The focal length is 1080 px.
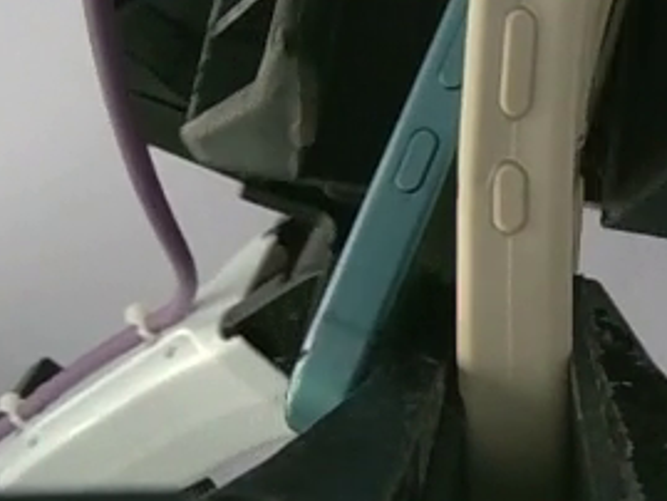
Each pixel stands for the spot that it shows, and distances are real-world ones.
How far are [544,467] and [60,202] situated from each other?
0.702 m

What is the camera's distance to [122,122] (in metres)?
0.318

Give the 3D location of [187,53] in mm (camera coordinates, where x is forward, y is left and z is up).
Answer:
(293, 38, 53)

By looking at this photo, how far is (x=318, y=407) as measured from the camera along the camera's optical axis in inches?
5.00

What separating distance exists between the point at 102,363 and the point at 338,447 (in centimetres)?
36.5

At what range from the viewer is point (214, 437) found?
1.329 ft

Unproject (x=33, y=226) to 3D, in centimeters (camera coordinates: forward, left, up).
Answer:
(79.5, 20.3, 1.8)

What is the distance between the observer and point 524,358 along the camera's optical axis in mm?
115

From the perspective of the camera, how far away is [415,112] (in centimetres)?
12.7

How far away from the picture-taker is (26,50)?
750mm

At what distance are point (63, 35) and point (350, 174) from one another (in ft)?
1.952

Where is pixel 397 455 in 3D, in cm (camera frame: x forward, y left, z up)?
(8.8, -0.6, -1.6)

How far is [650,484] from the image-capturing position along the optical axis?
0.077 meters

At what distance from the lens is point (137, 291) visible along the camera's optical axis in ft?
2.627

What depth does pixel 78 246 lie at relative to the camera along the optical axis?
0.796 meters

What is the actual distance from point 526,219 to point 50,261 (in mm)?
721
